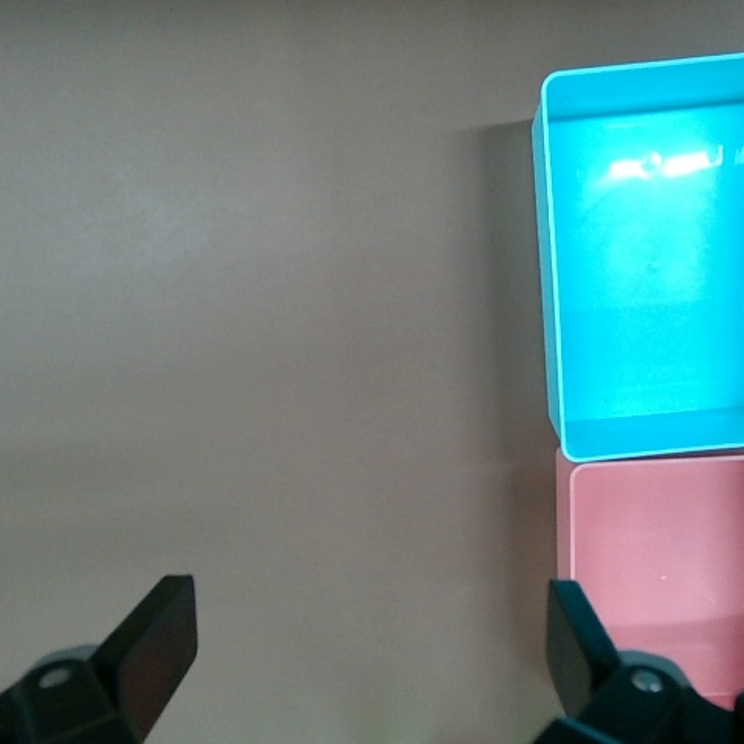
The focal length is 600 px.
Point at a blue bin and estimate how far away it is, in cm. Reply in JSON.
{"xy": [693, 174], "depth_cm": 57.6}
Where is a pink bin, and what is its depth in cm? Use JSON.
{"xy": [702, 558], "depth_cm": 63.6}
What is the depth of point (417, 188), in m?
0.581
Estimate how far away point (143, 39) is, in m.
0.562
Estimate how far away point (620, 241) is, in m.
0.588
